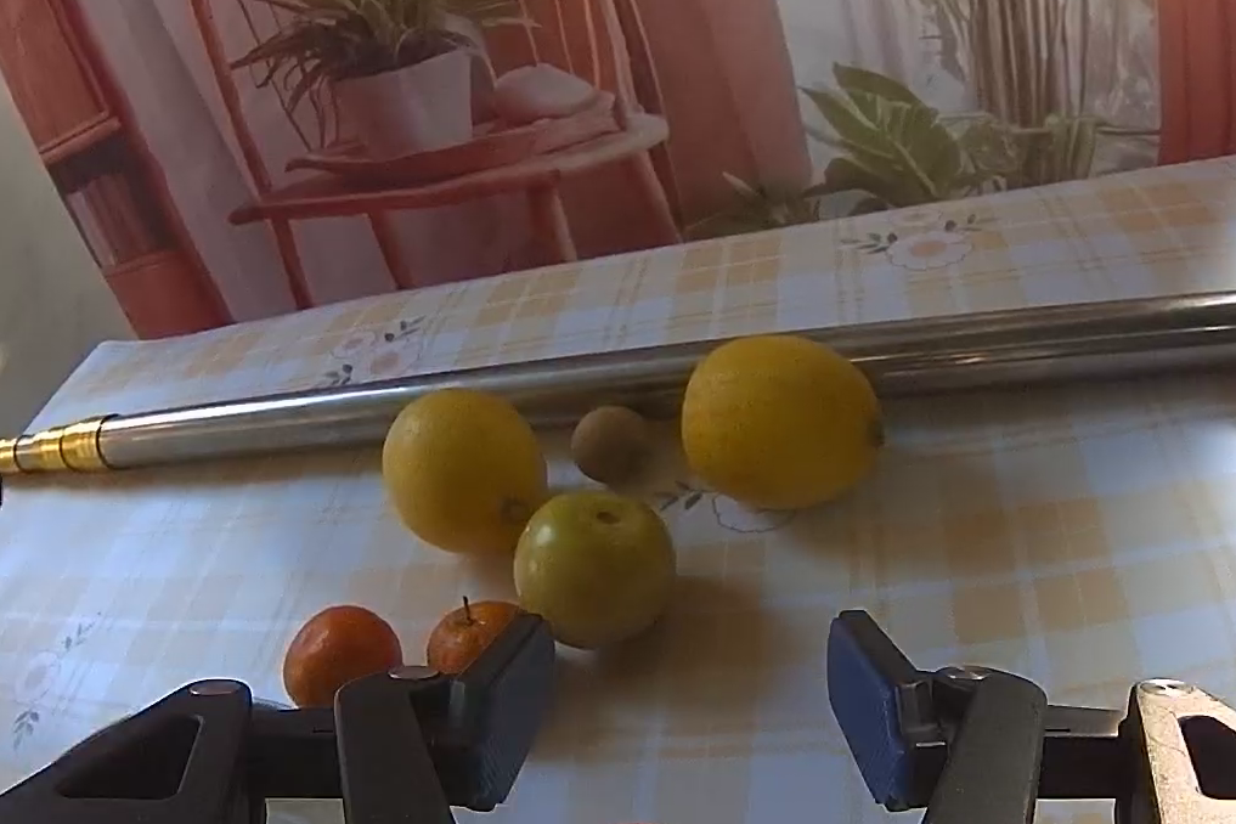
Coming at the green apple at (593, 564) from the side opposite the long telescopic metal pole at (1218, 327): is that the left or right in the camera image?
left
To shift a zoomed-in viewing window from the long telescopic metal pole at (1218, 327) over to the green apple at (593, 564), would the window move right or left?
left
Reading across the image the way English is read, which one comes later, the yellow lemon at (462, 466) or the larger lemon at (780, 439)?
the larger lemon
